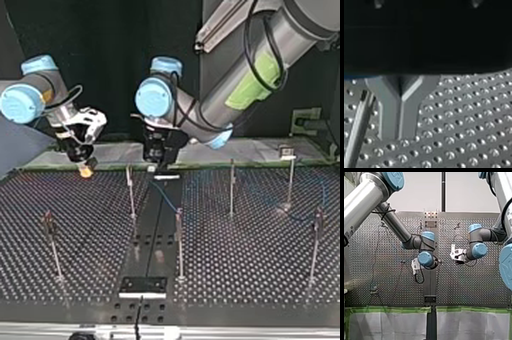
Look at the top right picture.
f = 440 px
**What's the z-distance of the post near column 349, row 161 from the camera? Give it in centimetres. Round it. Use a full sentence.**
The camera sees the post near column 349, row 161 at a depth of 25 cm.

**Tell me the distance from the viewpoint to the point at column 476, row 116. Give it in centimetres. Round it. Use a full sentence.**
The depth of the point at column 476, row 116 is 44 cm.

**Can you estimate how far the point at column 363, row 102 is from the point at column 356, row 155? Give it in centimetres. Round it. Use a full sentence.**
The actual distance between the point at column 356, row 155 and the point at column 363, row 102 is close to 4 cm.

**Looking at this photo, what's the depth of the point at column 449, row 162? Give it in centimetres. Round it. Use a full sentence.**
The z-distance from the camera to the point at column 449, row 162 is 37 cm.

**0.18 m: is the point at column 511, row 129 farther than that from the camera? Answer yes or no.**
Yes

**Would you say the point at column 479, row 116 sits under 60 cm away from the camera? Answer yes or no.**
Yes

